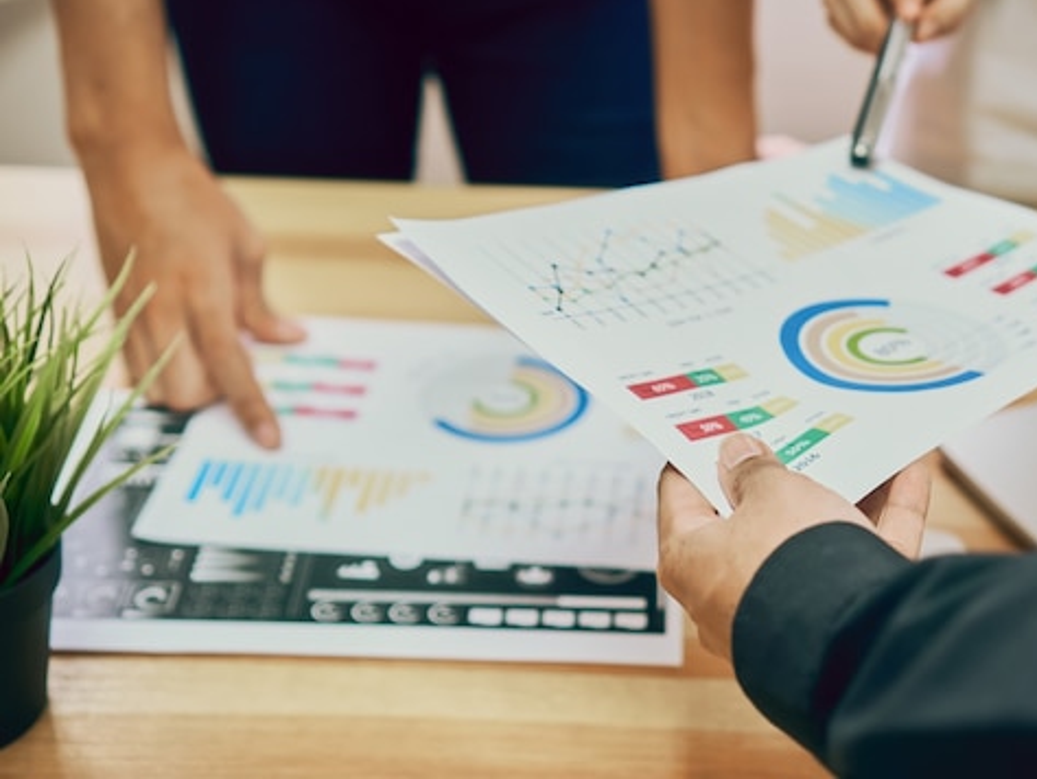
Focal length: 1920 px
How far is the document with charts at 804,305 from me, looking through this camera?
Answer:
0.763m
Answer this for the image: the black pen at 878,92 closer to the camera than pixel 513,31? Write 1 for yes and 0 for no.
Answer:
1
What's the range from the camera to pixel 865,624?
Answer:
0.576m
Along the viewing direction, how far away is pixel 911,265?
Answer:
0.809m
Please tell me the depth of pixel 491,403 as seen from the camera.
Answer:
0.877m
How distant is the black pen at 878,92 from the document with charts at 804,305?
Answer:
0.189m
